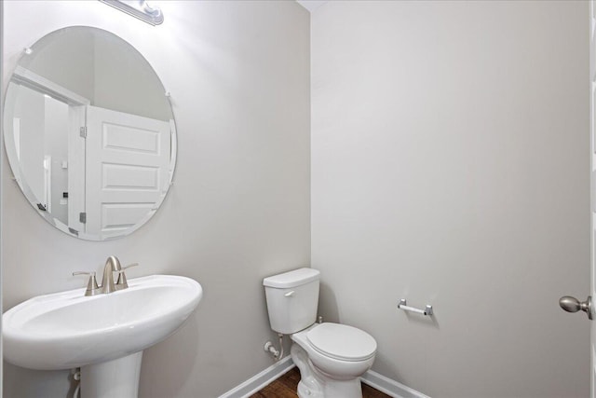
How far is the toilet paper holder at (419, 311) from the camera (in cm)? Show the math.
Opposite edges: (397, 304), (433, 312)
True size ≈ 20.6 cm
Size in pixels = √((433 - 397)² + (312 - 304)²) = 37 px
Focal length ≈ 290 px
Distance = focal length · true size / size in pixels = 290 · 20.6 / 37 = 161.5 cm
